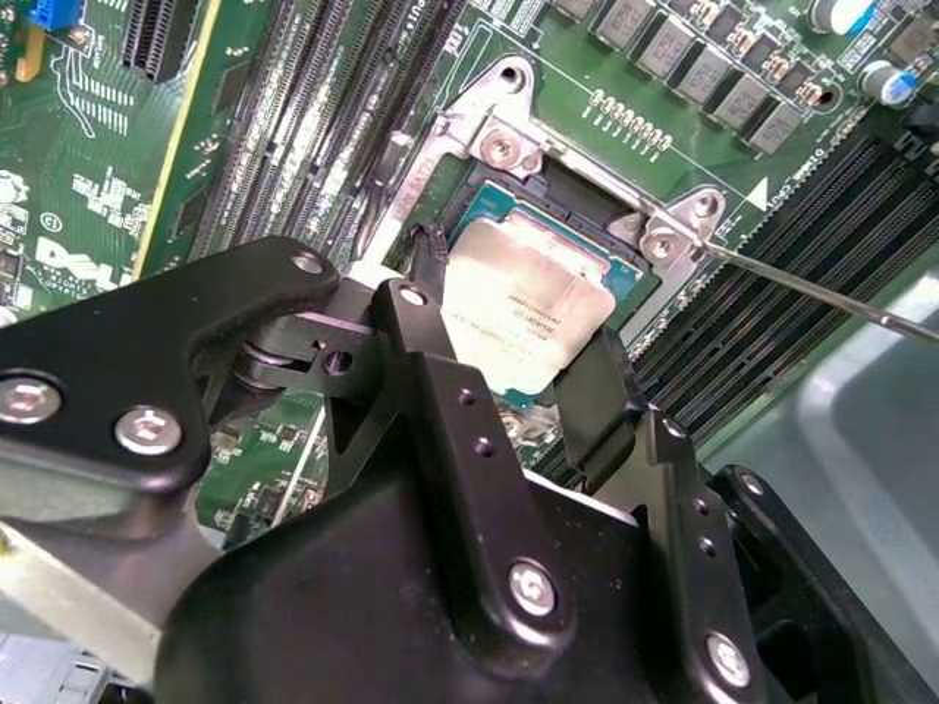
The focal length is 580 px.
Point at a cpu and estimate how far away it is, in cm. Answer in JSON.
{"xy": [525, 301], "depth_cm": 15.0}
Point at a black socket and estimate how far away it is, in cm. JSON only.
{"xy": [581, 192], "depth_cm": 14.1}
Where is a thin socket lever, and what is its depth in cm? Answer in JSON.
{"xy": [822, 294], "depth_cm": 10.9}
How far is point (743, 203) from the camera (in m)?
0.141
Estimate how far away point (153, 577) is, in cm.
6.0
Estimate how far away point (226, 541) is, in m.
0.221
